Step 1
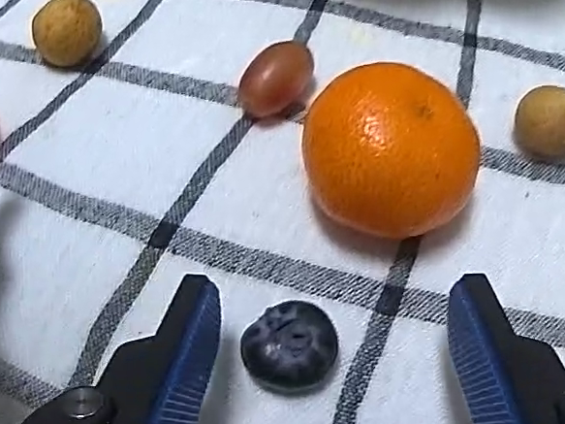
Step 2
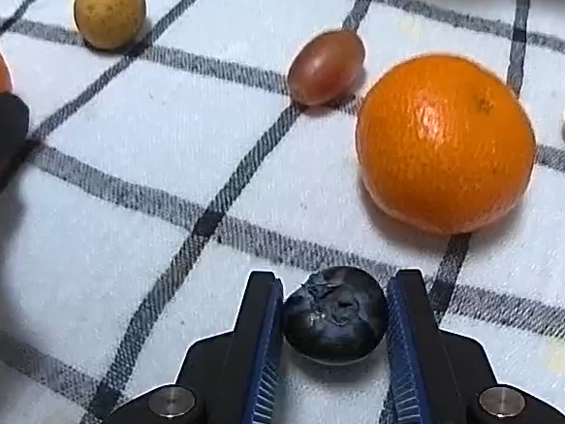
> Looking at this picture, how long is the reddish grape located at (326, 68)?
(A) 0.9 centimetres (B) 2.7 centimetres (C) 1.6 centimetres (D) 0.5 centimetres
B
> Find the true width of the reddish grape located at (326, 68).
1.9 centimetres
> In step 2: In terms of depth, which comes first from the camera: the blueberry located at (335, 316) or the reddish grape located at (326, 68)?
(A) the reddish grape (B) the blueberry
B
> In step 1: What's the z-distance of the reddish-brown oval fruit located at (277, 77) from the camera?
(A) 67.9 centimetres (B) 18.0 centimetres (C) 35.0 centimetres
B
